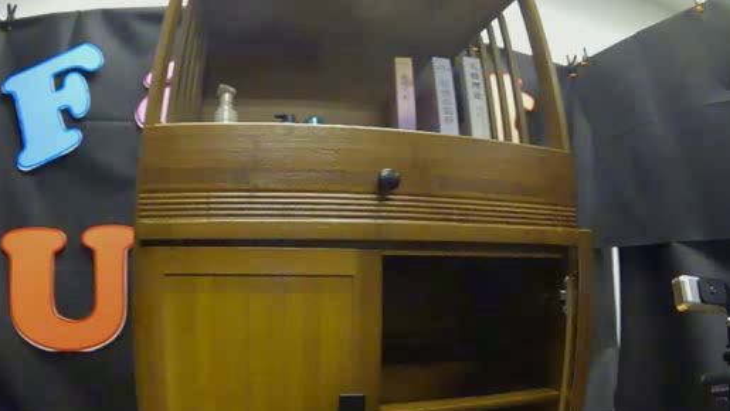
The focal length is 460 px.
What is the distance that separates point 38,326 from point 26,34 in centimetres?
88.3

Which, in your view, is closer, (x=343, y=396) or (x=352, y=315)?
(x=343, y=396)

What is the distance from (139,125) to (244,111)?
0.860 feet

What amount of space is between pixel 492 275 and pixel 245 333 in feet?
1.672

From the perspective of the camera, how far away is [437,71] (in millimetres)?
842

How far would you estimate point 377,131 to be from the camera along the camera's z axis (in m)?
0.547

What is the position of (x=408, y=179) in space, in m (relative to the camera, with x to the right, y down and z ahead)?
(0.052, -0.036, 0.539)

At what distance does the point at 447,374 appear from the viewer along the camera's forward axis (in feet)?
2.237

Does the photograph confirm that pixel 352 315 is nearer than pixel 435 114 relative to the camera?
Yes

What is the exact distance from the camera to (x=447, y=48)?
96.5cm

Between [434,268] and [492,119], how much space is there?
36.8cm

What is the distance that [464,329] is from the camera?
0.915 metres

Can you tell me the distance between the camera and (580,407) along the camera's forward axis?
20.82 inches

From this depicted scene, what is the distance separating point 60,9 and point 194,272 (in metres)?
1.159

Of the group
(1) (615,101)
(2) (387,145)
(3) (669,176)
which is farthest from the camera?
(1) (615,101)

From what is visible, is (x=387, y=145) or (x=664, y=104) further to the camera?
(x=664, y=104)

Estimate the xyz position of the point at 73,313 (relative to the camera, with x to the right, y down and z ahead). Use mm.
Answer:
(-630, 238, 803)

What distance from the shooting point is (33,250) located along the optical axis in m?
0.804

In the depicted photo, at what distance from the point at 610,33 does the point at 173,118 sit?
5.457 ft

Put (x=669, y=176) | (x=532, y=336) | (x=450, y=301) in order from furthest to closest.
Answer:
(x=669, y=176) > (x=450, y=301) > (x=532, y=336)

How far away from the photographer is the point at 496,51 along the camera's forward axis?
84.1cm

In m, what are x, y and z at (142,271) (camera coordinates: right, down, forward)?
(-0.243, 0.074, 0.447)

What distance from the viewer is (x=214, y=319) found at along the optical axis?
458 millimetres
